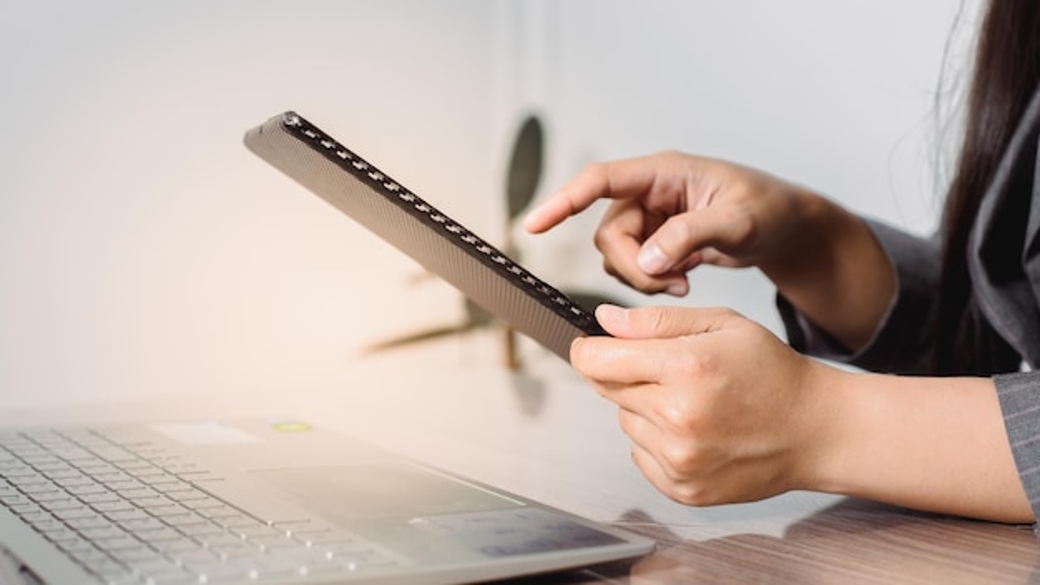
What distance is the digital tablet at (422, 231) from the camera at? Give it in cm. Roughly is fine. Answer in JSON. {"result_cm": 74}
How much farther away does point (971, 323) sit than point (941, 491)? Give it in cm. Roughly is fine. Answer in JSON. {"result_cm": 34}
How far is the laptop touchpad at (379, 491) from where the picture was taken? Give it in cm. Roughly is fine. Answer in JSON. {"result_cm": 75}
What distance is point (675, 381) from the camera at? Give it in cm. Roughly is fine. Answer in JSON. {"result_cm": 72}
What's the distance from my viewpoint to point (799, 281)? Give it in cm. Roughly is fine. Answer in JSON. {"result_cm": 109}
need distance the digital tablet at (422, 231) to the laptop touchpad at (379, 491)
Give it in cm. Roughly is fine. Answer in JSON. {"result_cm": 11}
